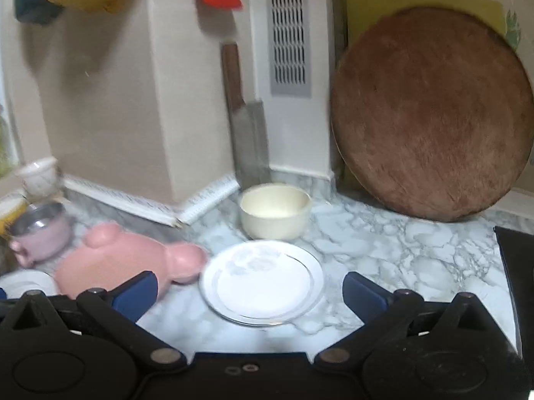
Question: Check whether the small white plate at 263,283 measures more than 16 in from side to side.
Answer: no

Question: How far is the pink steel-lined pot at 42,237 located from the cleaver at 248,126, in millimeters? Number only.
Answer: 412

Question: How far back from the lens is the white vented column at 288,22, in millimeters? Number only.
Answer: 434

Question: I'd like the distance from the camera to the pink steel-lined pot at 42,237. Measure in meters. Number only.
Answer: 0.390

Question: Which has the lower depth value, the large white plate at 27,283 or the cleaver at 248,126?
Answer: large white plate

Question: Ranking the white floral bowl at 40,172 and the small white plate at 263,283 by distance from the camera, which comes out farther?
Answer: white floral bowl

